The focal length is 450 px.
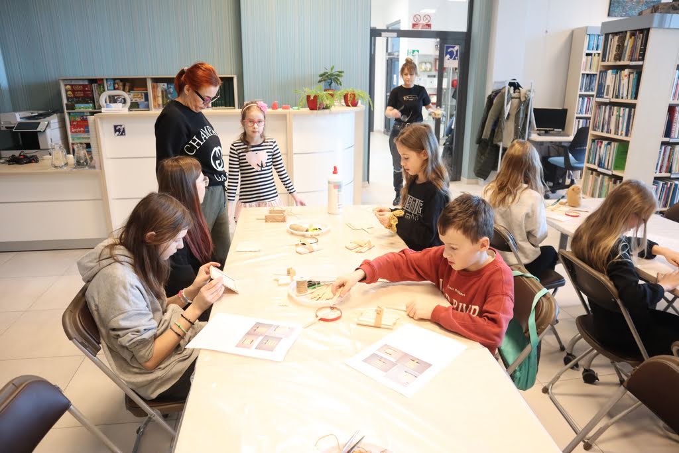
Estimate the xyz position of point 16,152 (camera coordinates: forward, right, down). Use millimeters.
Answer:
(4789, -3397, -782)

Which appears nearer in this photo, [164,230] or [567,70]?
[164,230]

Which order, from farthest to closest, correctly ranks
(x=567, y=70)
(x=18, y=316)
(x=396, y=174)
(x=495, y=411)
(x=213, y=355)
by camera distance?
(x=567, y=70), (x=396, y=174), (x=18, y=316), (x=213, y=355), (x=495, y=411)

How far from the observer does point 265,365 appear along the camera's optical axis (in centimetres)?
127

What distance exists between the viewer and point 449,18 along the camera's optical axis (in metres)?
6.47

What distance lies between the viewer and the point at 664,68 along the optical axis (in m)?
4.22

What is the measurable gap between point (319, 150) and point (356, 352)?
333 centimetres

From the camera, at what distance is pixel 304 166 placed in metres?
4.45

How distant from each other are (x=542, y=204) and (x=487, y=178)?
171 inches

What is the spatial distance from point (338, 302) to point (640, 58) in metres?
4.38

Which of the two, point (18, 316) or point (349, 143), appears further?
point (349, 143)

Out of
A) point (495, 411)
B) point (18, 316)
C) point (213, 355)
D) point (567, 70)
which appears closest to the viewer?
point (495, 411)

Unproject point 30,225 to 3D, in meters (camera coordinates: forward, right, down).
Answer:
(4.22, -2.87, -0.01)

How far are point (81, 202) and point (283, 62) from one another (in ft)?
9.81

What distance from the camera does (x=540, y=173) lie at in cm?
275

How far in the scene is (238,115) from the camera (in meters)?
4.21

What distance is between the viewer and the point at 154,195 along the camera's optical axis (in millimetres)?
1577

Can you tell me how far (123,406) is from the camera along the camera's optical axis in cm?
225

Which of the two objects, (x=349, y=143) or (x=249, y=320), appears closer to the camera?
(x=249, y=320)

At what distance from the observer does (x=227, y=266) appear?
6.42ft

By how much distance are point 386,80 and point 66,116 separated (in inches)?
255

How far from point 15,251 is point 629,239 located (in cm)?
495

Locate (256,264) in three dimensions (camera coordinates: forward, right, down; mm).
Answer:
(1964, -359, 166)
